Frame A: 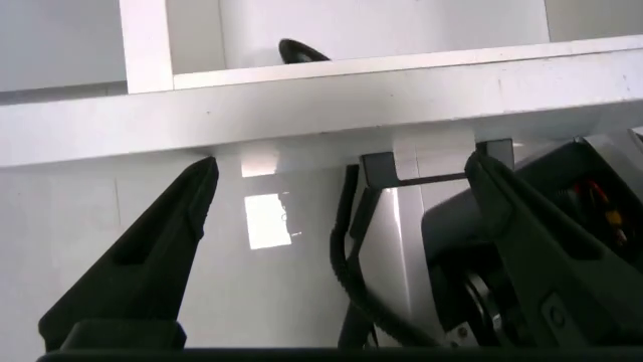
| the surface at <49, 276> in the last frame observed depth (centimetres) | 69.5 |
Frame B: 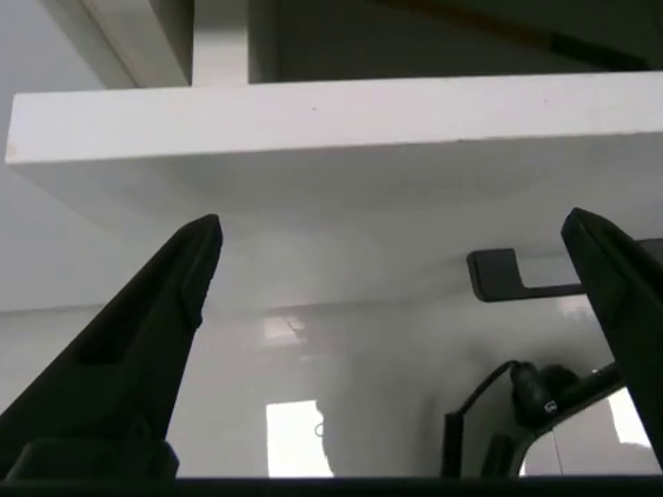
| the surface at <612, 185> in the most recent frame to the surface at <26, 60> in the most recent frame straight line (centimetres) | 18.6 |
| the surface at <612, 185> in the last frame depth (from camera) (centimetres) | 14.2 |
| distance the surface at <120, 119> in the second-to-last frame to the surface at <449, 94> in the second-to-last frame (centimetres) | 12.4 |
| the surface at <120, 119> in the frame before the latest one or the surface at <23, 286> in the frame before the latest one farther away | surface at <23, 286> in the frame before the latest one |
